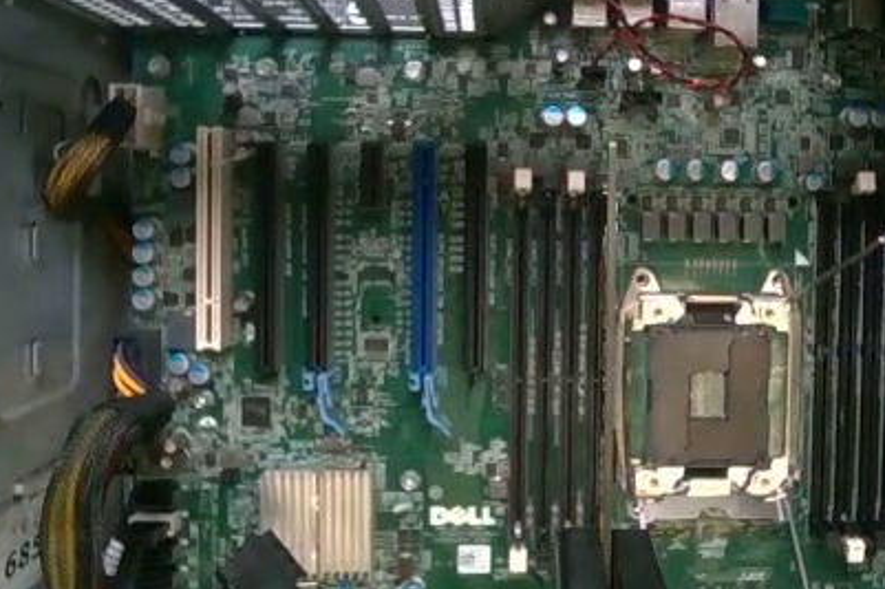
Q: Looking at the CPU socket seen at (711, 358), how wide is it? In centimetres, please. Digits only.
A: 7.0
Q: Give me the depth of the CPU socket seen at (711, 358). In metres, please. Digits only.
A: 0.357
